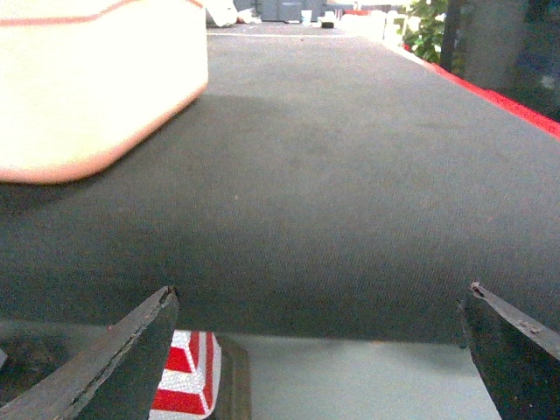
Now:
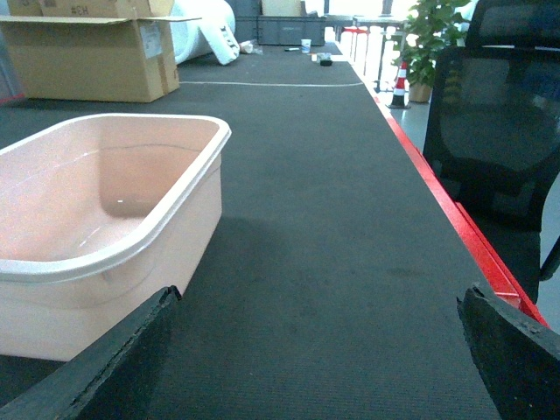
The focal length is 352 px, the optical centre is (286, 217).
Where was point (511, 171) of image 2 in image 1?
hidden
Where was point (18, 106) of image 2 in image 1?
out of view
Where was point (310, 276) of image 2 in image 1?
[317, 127]
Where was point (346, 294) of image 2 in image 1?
[365, 137]
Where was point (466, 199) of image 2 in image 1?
hidden
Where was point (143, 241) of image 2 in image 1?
out of view
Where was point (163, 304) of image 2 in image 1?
on the gripper
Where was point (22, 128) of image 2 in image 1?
out of view
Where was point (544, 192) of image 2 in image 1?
out of view
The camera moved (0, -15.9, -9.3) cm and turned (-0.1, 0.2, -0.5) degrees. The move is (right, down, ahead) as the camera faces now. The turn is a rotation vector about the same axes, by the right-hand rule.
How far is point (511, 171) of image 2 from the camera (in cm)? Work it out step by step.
Match in image 1: hidden, so can't triangulate
Depth ≈ 117.1 cm
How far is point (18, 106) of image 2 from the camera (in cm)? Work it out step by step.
Match in image 1: out of view, so can't triangulate
Depth ≈ 111.4 cm
